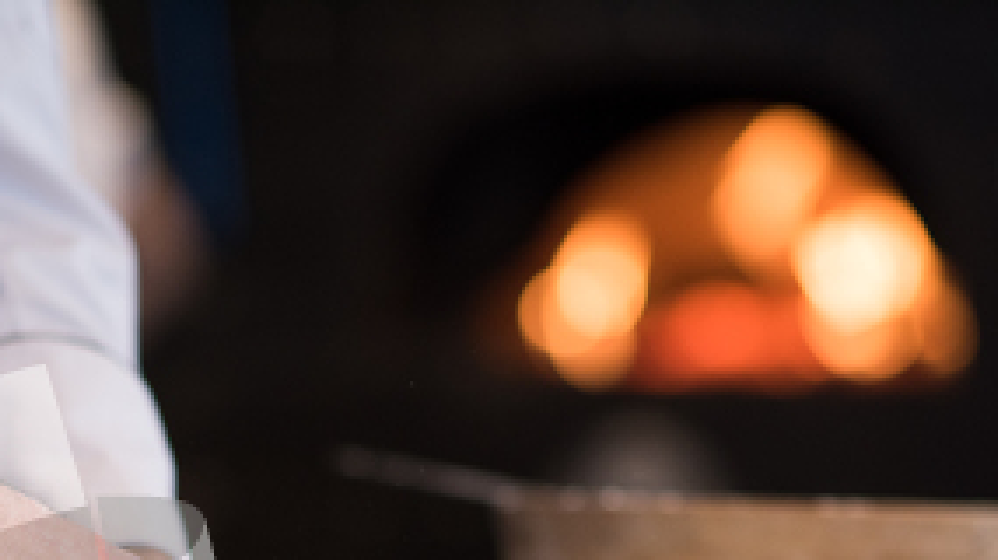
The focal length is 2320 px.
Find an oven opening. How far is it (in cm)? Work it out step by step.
Location: (733, 267)
Endpoints: (506, 267), (954, 274)
Apparent size = √((954 - 506)² + (274 - 267)²) = 448 px
True size ≈ 53.7 cm
Distance from the camera = focal length · true size / apparent size = 2320 · 53.7 / 448 = 278.1 cm
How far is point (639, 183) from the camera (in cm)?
288.2
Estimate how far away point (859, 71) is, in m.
2.632
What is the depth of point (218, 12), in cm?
271.8
